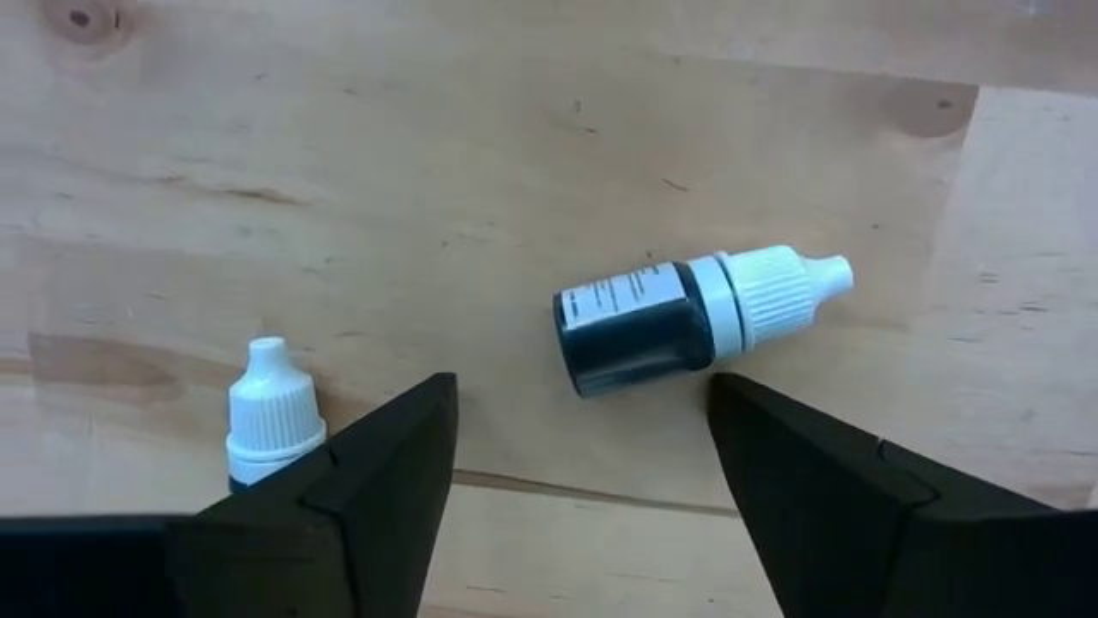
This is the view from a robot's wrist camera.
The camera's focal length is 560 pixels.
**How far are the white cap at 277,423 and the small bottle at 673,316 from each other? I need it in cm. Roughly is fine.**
7 cm

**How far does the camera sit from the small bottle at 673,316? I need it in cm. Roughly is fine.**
9 cm

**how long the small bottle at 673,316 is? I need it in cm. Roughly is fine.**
5 cm

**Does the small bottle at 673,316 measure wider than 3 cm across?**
no

